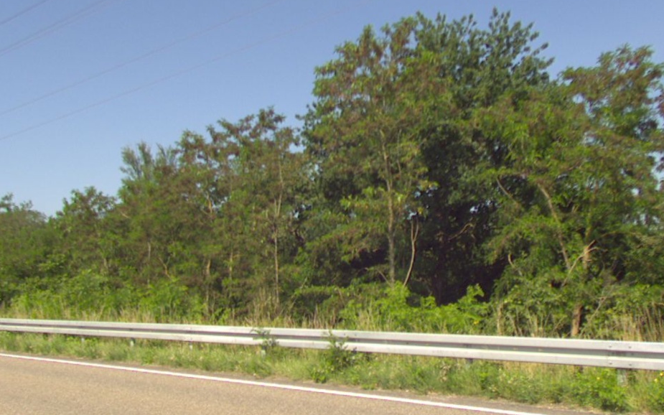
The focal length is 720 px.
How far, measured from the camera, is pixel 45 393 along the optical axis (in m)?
10.1

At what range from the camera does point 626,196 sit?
65.8 feet

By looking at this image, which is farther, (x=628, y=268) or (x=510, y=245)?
(x=628, y=268)

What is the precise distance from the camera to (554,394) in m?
8.50

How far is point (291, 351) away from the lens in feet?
38.8

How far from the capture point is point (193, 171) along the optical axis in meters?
27.4

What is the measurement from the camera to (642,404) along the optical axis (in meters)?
7.92

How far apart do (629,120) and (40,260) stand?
85.1ft

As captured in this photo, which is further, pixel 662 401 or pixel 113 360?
pixel 113 360

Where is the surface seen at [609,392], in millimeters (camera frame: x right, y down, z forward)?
(3076, 2007, 8030)

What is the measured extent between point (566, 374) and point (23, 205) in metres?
38.5

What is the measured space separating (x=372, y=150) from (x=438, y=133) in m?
3.68

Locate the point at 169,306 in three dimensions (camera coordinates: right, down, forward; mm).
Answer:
(-5348, 3172, 23035)

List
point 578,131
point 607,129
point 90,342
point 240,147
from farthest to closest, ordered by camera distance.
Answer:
1. point 240,147
2. point 607,129
3. point 578,131
4. point 90,342

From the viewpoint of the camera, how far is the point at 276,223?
23838mm

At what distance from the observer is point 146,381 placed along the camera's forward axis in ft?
37.1

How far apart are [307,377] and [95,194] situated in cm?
2226

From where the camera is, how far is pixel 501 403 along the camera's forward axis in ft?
28.2

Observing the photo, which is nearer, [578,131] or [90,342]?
[90,342]

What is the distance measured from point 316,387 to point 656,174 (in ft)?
48.1

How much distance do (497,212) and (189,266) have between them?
1109 cm

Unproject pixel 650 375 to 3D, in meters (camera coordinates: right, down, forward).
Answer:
(3.78, 1.95, 8.64)

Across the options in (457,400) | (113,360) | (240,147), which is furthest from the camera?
(240,147)
